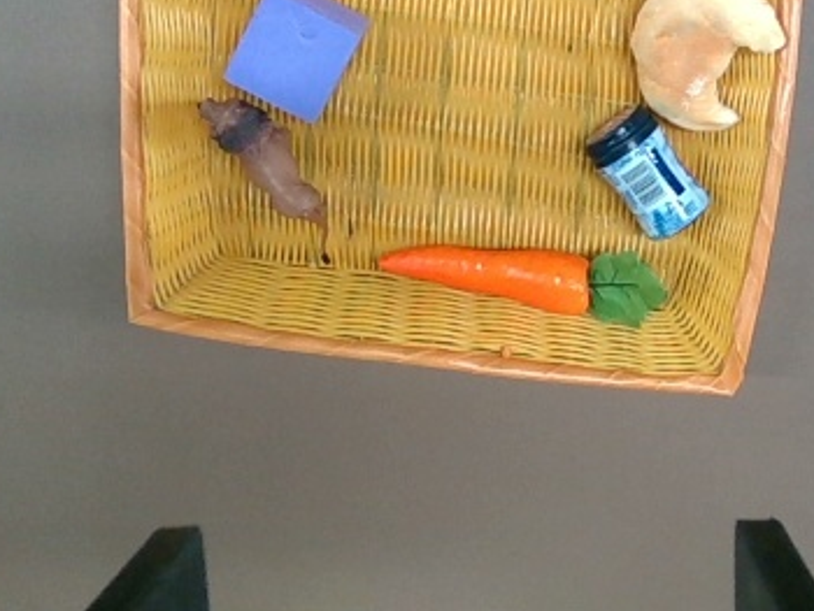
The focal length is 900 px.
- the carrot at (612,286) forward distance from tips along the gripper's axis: 16.8in
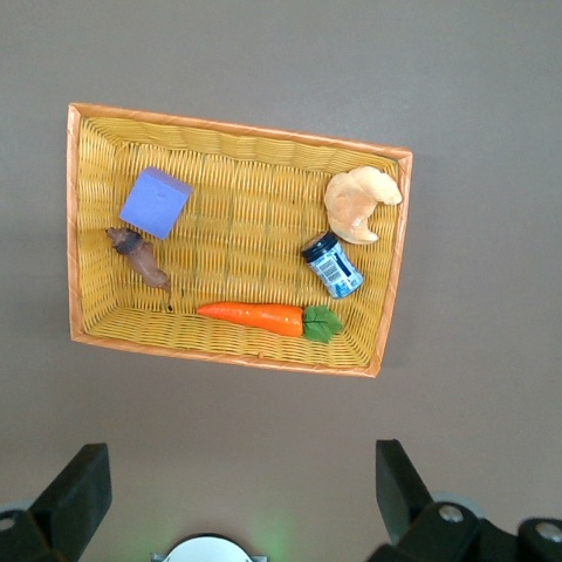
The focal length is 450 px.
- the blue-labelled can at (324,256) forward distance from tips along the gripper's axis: 15.9in
